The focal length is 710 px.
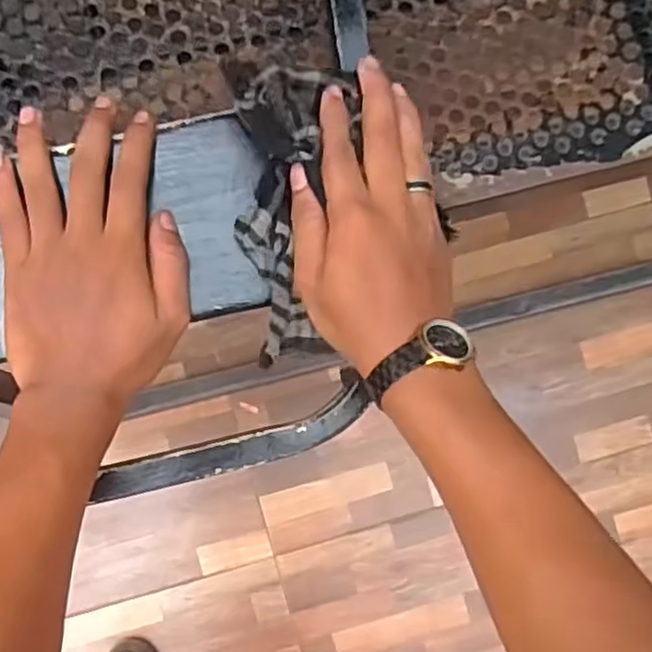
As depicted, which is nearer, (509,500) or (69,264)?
(509,500)

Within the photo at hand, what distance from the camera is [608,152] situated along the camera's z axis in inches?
19.09

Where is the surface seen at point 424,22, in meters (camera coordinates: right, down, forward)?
(0.062, -0.188, 0.497)

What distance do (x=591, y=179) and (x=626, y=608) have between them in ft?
3.57

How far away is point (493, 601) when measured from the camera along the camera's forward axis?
32.1 centimetres

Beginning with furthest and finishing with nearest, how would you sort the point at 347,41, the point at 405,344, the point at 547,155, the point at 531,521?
1. the point at 547,155
2. the point at 347,41
3. the point at 405,344
4. the point at 531,521

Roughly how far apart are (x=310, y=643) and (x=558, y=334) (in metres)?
0.66

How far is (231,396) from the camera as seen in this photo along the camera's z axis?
3.729ft

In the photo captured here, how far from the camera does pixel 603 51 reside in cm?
50.1

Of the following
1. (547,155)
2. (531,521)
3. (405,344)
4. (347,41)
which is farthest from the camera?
(547,155)

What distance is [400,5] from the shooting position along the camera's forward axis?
0.50 metres

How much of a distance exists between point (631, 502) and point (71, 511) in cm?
110.5

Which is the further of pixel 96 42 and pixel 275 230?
pixel 96 42

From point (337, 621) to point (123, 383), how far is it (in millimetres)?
870

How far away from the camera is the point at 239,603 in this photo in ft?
3.60

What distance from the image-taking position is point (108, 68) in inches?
18.65

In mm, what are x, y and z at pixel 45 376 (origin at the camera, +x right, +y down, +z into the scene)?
(-149, 28, 371)

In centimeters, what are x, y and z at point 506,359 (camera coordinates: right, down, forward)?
(30.4, 6.5, 123.0)

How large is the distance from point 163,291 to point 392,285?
0.12 metres

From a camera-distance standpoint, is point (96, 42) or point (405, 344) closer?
point (405, 344)

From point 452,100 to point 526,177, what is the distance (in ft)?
0.22

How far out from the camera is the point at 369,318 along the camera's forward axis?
1.261ft

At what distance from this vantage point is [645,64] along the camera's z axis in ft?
1.64
